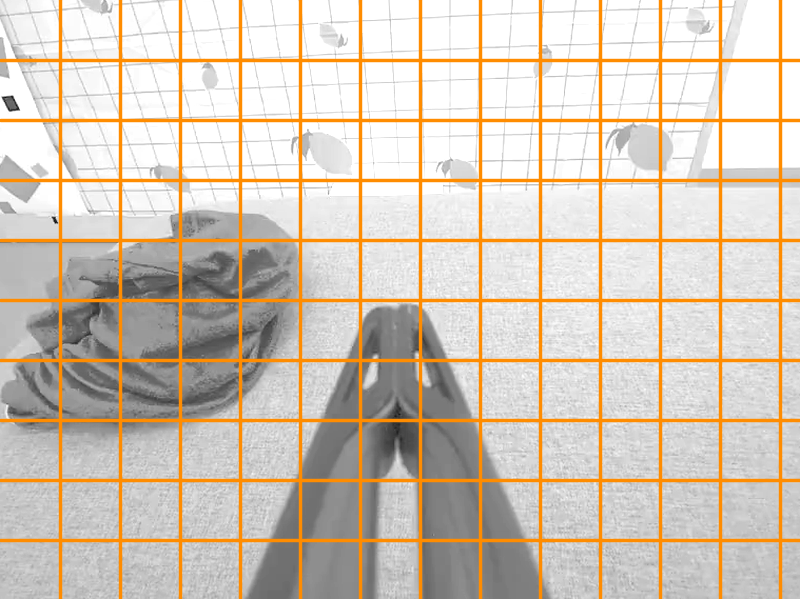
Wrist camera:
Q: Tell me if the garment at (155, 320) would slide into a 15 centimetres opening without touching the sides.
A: Yep
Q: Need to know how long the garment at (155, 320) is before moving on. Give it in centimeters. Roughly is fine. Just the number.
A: 16
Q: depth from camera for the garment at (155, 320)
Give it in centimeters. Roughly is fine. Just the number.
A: 29
